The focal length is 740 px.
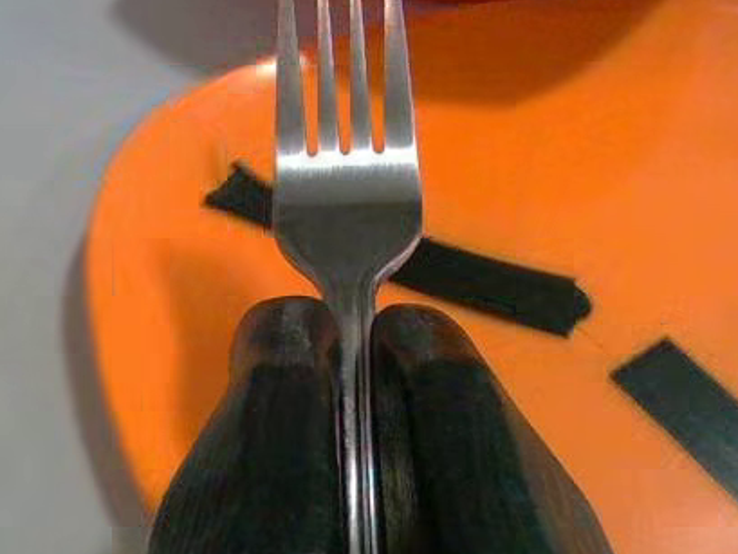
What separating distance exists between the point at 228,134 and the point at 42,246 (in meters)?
0.06

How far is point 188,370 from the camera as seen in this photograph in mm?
143

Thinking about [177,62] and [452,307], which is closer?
[452,307]

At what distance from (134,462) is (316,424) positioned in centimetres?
7.1

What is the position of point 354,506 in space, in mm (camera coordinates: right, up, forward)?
(-2, -24, 78)

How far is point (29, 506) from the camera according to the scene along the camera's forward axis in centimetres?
13.7

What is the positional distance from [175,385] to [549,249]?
3.55 inches

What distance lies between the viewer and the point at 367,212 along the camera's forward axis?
118mm

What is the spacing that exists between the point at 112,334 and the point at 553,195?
0.359 feet

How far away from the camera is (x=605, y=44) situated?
0.716ft

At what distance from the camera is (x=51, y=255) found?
0.574 ft

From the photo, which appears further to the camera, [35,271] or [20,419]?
[35,271]

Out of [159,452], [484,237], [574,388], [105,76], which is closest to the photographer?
[159,452]

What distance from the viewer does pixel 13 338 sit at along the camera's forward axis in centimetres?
16.0

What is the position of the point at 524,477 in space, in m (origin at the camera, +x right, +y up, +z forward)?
(0.013, -0.017, 0.066)

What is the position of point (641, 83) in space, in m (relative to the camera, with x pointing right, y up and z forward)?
(0.074, 0.053, 0.209)

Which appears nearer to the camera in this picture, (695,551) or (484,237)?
(695,551)

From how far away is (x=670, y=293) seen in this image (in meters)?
0.17

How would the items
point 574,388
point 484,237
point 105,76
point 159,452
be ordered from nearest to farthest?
point 159,452, point 574,388, point 484,237, point 105,76

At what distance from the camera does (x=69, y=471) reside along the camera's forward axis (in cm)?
14.1

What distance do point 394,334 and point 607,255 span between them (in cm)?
10.1

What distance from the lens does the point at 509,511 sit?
2.46 inches
